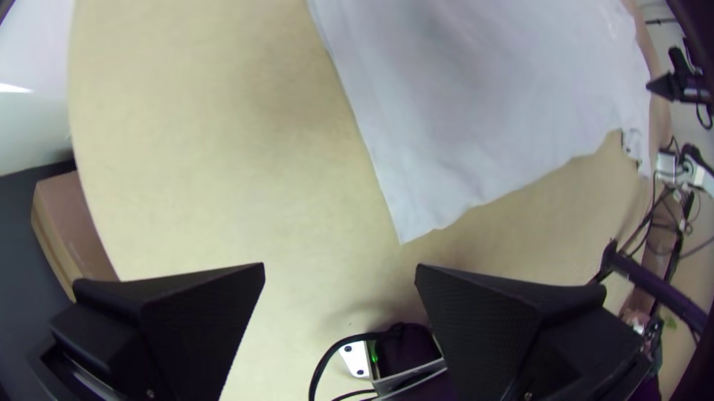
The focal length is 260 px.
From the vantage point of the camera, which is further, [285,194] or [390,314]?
[390,314]

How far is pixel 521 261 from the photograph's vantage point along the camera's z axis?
8.00 inches

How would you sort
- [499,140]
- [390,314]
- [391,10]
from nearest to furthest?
1. [391,10]
2. [499,140]
3. [390,314]

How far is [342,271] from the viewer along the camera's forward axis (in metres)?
0.194

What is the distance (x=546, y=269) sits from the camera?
0.209m

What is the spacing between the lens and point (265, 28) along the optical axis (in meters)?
0.148

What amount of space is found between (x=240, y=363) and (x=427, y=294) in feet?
0.741

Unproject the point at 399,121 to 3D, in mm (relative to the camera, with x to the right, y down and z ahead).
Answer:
(41, -57, 169)

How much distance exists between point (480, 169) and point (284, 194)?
0.495 feet

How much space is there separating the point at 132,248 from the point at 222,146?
5.58 inches

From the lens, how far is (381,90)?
16.4 cm

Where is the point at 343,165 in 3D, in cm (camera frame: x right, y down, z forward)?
(0.2, -2.6, 17.5)

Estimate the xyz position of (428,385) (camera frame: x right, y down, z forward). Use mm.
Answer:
(65, 135, 146)

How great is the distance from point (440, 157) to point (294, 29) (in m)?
0.141

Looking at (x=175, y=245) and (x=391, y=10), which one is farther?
(x=175, y=245)

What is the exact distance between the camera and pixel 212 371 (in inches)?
2.37

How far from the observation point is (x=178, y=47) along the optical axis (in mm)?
145

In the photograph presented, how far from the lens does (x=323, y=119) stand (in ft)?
0.549

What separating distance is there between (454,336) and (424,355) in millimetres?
123

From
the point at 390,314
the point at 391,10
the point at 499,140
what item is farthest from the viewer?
the point at 390,314

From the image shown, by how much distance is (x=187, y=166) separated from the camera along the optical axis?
0.555 feet

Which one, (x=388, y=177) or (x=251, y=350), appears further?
(x=251, y=350)

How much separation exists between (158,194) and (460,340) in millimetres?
221
